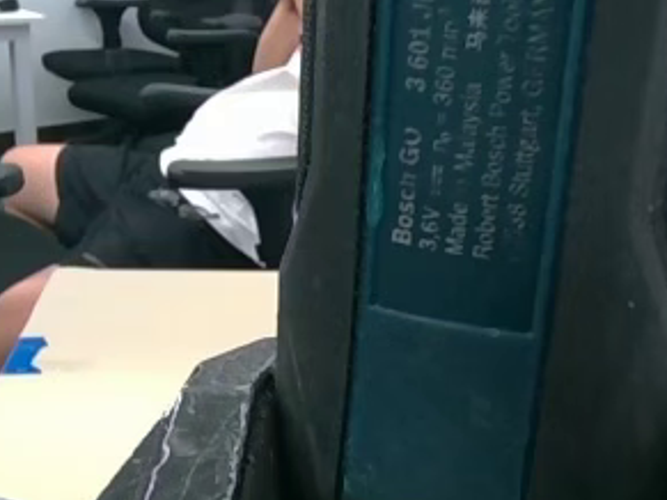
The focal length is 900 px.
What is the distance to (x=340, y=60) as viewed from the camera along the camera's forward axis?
2.50 inches

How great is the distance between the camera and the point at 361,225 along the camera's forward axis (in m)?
0.065

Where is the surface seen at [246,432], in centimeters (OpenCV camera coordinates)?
(-0.6, 1.4, 7.0)

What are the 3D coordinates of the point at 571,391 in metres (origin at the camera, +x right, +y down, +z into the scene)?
(0.017, 0.010, 0.064)

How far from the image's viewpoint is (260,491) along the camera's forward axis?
69mm

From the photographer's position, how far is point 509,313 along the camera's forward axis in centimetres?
6.3

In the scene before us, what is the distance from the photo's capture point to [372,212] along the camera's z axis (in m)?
0.064

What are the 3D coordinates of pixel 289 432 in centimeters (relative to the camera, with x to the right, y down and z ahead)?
(-0.3, 1.5, 7.4)

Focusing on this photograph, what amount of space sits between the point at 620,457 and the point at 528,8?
0.034m

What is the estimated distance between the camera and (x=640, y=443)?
0.222ft

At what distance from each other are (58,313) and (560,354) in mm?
527

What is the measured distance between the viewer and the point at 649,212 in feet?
0.200

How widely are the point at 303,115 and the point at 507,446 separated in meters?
0.029

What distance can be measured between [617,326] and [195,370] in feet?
0.122

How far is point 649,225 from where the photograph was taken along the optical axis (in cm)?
6.1

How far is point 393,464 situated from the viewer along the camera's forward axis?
2.72 inches
